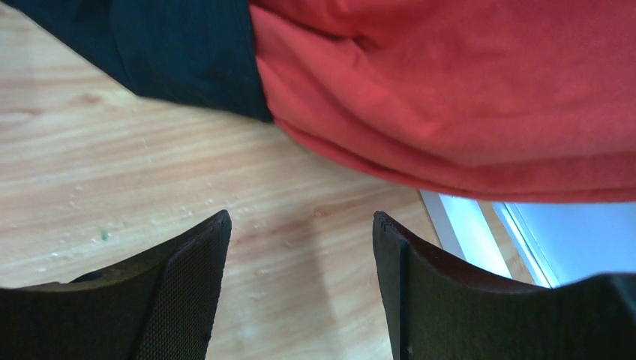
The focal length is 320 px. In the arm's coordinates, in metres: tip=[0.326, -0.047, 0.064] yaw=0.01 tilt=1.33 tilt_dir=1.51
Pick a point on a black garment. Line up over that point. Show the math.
Black garment: at (171, 46)
Where the gripper would land: (278, 247)
Offset right in the picture ~ -0.074 m
Offset up in the picture ~ 0.094 m
Picture right, in the arm's axes = (cos(yaw), sin(yaw)) = (cos(0.01), sin(0.01)) = (1.000, 0.010)
Picture up, in the arm's axes = (-sin(yaw), cos(yaw)) = (-0.010, 1.000)
Move = offset right * picture right + offset up * picture up = -0.074 * (1.000, 0.010) + 0.094 * (-0.010, 1.000) = (-0.075, 0.093) m
Target = tip + move = (0.326, -0.047) + (-0.075, 0.093) = (0.251, 0.046) m
Distance to move = sqrt((-0.075)**2 + 0.093**2) = 0.119 m
Already lined up (within 0.02 m)? 0.119 >= 0.02, so no
